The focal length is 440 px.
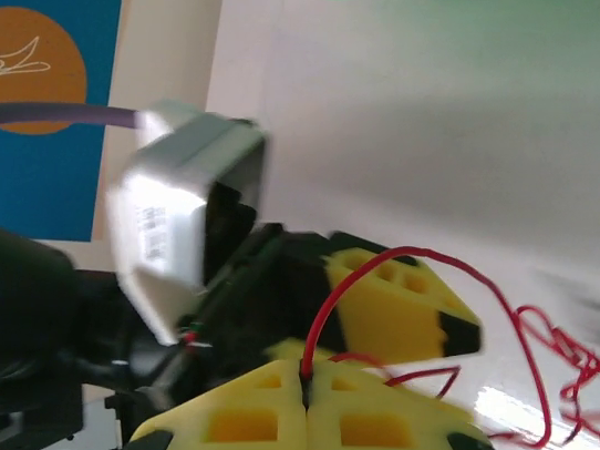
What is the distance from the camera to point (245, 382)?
0.079 meters

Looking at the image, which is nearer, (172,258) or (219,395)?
(219,395)

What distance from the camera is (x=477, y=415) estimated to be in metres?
0.274

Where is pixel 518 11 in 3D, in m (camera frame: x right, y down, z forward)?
(0.139, -0.136, 0.274)

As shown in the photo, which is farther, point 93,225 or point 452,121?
point 93,225

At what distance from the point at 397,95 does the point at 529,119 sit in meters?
0.115

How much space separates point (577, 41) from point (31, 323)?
1.001ft

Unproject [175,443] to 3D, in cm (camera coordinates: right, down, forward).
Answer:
(-1.8, 3.1, 6.1)

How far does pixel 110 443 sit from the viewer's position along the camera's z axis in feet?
1.246

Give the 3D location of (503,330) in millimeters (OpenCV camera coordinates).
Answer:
(125, 65, 265)

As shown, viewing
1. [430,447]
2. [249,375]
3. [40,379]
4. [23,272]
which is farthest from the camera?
[40,379]

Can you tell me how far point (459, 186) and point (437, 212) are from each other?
0.024 metres

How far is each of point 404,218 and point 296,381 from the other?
10.68 inches

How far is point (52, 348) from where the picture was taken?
6.70 inches

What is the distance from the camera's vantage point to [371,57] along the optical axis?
0.381m

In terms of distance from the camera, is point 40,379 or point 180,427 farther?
point 40,379

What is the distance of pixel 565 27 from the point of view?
251 millimetres

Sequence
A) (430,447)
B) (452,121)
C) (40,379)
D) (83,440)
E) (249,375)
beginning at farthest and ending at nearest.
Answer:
(83,440), (452,121), (40,379), (249,375), (430,447)

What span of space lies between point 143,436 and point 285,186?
0.418m

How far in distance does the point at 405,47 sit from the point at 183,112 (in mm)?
270

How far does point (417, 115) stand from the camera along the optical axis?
1.095ft

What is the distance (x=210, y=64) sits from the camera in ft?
2.353

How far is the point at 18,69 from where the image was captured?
1.866ft
